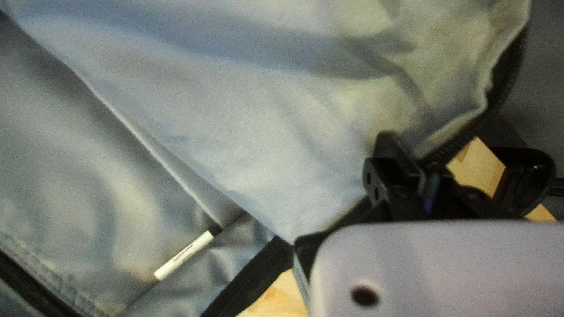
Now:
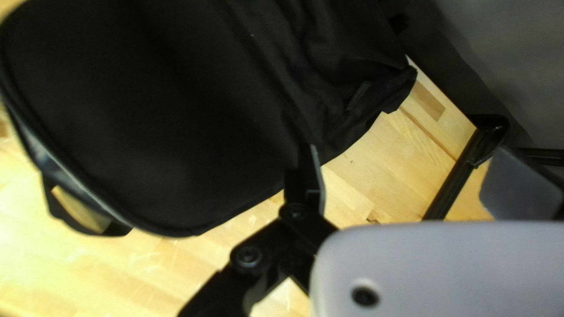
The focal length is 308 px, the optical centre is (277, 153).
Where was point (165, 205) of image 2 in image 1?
out of view
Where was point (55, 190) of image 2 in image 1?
out of view
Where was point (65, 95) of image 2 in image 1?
out of view
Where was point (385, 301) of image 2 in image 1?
on the gripper
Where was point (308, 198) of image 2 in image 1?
on the gripper
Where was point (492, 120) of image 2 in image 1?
[526, 158]
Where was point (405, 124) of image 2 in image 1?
hidden
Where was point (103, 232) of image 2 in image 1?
out of view
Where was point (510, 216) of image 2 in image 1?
on the gripper
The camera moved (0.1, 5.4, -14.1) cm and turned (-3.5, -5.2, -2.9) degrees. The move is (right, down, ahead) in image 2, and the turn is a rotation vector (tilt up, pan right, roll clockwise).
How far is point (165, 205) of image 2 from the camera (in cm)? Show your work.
In image 1: out of view, so can't triangulate
Estimated depth ≈ 29.5 cm
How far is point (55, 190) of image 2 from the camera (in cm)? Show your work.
In image 1: out of view, so can't triangulate
Estimated depth ≈ 32.1 cm
